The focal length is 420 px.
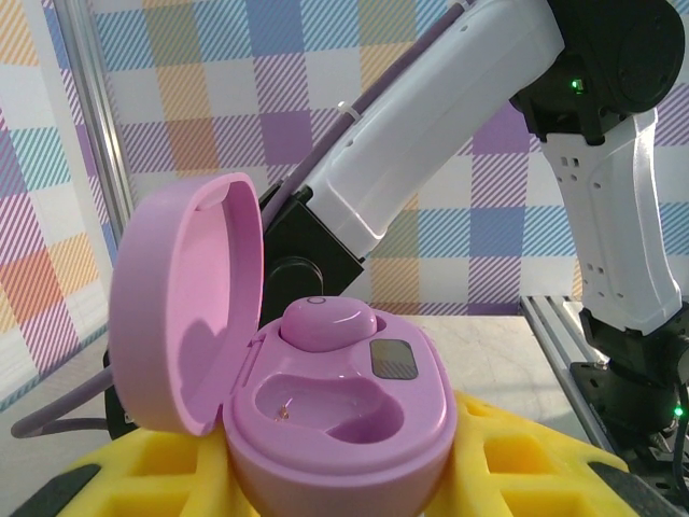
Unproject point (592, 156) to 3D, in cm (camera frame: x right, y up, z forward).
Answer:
(18.1, 7.3, 29.8)

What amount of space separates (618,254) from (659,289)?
5.8cm

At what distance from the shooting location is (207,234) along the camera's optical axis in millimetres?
82

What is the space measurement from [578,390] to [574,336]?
0.135 meters

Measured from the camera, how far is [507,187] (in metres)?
0.694

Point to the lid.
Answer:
[183,302]

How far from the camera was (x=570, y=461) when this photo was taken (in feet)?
0.198

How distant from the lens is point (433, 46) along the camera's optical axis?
24.5 cm

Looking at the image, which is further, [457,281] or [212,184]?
[457,281]

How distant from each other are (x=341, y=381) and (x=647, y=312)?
0.387 meters

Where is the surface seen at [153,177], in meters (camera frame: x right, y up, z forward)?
(-0.347, 0.155, 0.790)

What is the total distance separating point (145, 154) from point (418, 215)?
0.510 m

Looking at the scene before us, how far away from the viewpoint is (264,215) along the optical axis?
23.7 cm

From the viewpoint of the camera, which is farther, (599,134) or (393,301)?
(393,301)

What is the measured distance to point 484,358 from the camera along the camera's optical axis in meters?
0.583

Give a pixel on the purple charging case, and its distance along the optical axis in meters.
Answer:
[345,430], 0.068 meters

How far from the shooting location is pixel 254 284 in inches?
3.89

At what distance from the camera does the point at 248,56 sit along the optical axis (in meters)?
0.689

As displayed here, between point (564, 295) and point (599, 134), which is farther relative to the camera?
point (564, 295)
